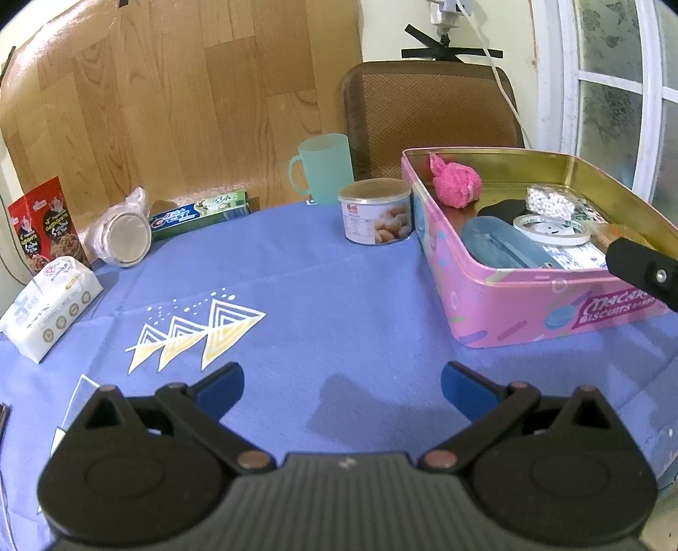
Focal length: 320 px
Depth comparison of the green mug at <324, 168> and the small can at <375, 216>: the farther is the green mug.
Depth comparison of the toothpaste box at <199, 214> and the blue case at <504, 248>: the farther is the toothpaste box.
Depth comparison of the blue cloth at <322, 305> and the pink fluffy ball at <456, 182>: the farther is the pink fluffy ball.
Depth comparison of the surface at <134, 353> and the pink biscuit tin at <521, 305>: the farther is the surface at <134, 353>.
Depth comparison of the surface at <150, 101> and the surface at <178, 191>: the farther is the surface at <178, 191>.
Depth comparison of the surface at <518, 402> and the surface at <446, 168>: the farther is the surface at <446, 168>.
From where the picture was taken, the surface at <361, 50> is about 43.4 cm away.
The surface at <368, 45> sits 43.3 cm from the camera.
